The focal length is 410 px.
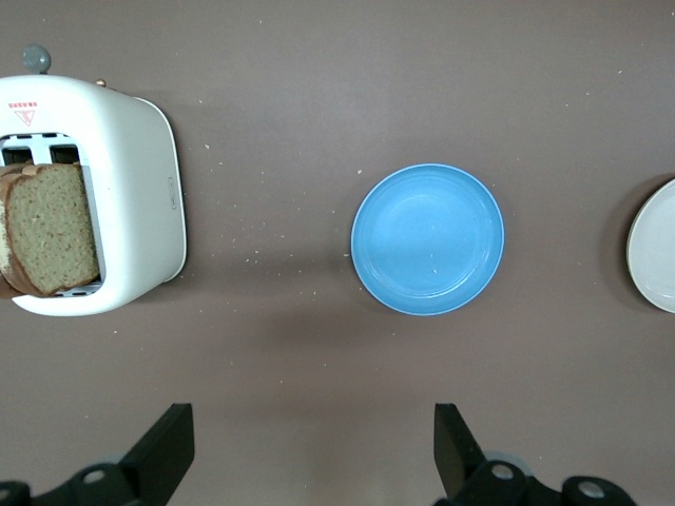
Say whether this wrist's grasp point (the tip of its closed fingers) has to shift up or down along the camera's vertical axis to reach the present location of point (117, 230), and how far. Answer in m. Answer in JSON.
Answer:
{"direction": "up", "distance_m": 0.088}

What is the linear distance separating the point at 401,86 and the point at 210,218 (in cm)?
29.6

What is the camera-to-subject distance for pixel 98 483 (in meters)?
0.10

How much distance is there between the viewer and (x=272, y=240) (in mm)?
544

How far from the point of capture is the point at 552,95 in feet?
1.69

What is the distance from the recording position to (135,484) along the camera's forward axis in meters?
0.11

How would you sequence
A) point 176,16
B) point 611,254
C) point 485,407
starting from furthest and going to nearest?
point 485,407 > point 611,254 > point 176,16

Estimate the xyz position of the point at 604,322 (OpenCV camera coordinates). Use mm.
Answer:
(376, 92, 578)

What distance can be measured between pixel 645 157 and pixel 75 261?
0.68m

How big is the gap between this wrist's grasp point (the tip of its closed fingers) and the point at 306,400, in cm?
45.4

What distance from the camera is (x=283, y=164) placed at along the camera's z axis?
20.64 inches

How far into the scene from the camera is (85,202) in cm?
38.2

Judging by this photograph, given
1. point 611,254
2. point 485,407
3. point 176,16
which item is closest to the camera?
point 176,16

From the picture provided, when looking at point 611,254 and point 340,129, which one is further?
point 611,254

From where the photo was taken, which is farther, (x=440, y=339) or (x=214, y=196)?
(x=440, y=339)

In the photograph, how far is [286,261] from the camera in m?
0.55

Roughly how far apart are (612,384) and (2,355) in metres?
0.88

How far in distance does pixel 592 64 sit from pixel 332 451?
635 millimetres

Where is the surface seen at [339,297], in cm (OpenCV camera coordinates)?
(-0.3, 5.5, 56.2)

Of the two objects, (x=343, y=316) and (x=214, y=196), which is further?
(x=343, y=316)

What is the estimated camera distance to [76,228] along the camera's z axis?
1.212 feet

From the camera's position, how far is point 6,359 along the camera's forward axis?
57.0 centimetres

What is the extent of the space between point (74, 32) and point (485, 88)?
505 mm

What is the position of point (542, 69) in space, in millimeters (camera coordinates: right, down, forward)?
(252, -237, 508)

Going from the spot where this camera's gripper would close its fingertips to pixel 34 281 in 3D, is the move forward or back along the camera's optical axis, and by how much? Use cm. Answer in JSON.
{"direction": "forward", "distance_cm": 16.0}

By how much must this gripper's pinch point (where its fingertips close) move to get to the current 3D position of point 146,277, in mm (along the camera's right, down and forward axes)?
(-194, -41, 263)

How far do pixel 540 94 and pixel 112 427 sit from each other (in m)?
0.75
